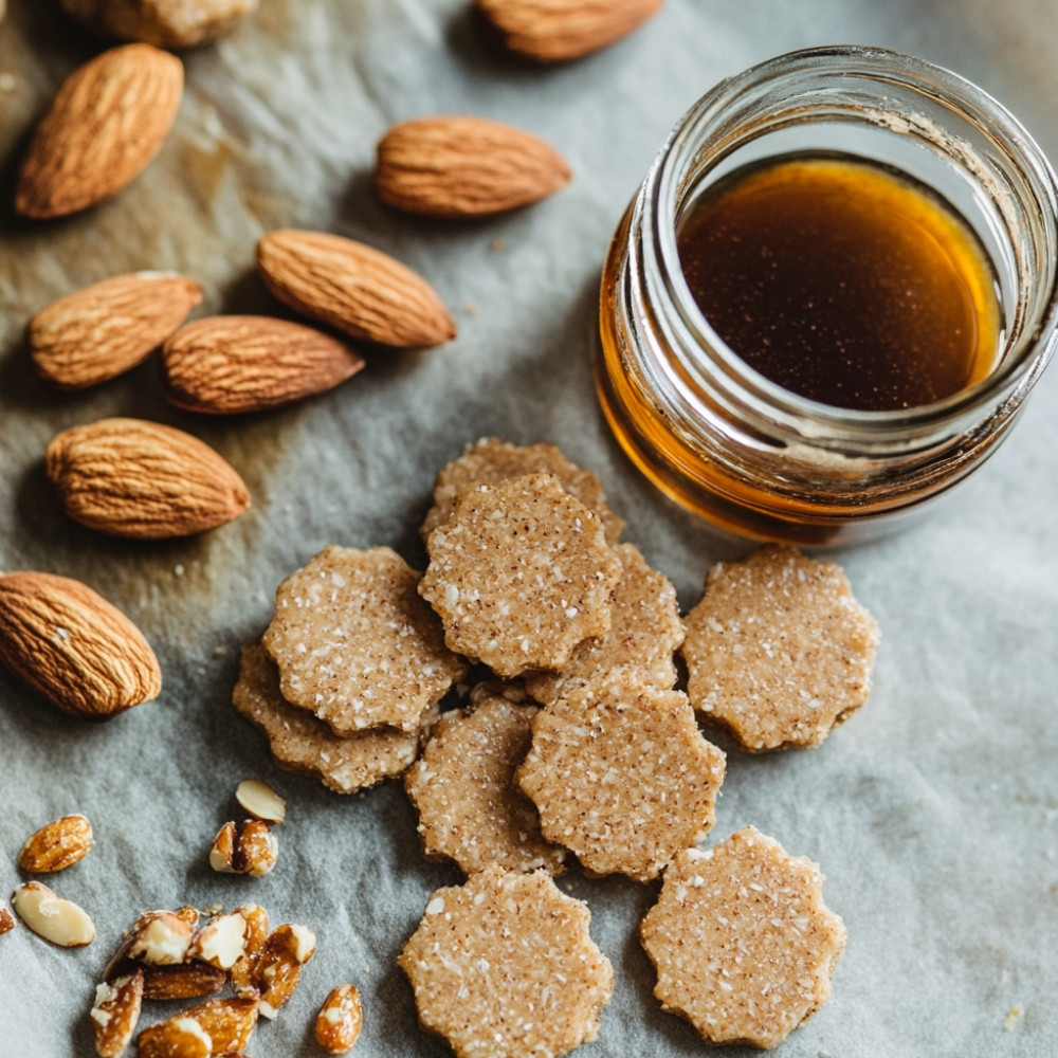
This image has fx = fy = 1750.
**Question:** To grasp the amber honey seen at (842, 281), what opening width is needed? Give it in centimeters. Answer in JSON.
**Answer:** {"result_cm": 4}

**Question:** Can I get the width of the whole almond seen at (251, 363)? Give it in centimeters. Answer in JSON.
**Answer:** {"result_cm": 1}

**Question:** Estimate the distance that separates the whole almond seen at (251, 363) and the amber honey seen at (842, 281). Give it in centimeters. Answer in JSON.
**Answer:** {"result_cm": 7}

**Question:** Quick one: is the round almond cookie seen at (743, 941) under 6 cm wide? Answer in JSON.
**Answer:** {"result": true}

